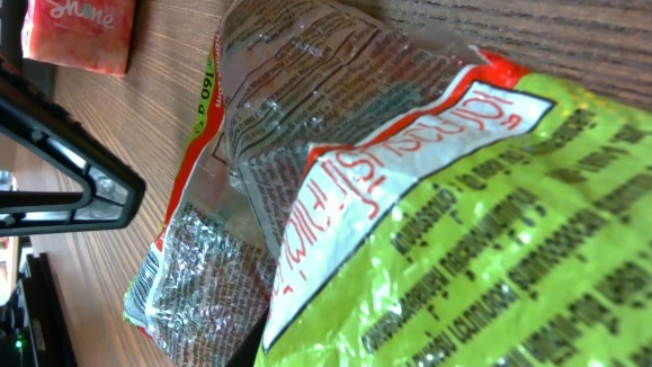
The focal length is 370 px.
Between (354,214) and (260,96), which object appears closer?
(354,214)

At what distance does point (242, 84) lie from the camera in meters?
0.10

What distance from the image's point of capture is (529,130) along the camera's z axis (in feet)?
0.21

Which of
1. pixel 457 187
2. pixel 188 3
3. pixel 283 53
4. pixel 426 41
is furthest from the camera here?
pixel 188 3

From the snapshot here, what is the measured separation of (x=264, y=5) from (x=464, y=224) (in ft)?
0.30

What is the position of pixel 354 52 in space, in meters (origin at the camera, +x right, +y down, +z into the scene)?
(0.007, -0.034, 0.095)

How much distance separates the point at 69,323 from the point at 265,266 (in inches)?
13.96

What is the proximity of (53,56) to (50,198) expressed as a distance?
136 mm

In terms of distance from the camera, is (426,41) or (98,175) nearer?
(426,41)

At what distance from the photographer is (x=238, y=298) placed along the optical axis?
10.7 centimetres

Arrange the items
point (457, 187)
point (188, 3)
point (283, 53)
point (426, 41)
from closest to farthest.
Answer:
point (457, 187)
point (426, 41)
point (283, 53)
point (188, 3)

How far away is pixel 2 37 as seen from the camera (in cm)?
36.4

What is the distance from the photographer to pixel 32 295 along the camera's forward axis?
38.0cm

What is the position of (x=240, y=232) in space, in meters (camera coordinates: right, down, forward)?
(-0.025, 0.015, 0.108)

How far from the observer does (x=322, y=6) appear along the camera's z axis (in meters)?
0.10

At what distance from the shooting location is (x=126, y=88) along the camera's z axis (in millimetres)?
226

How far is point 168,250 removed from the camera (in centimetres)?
11.7

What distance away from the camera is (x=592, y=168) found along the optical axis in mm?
57

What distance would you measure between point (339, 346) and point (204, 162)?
7.3cm

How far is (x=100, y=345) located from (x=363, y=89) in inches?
11.44

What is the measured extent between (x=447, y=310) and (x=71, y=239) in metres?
0.39

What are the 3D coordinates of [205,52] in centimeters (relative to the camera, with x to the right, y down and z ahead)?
(-5.2, -5.6, 15.4)

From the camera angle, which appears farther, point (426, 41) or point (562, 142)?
point (426, 41)
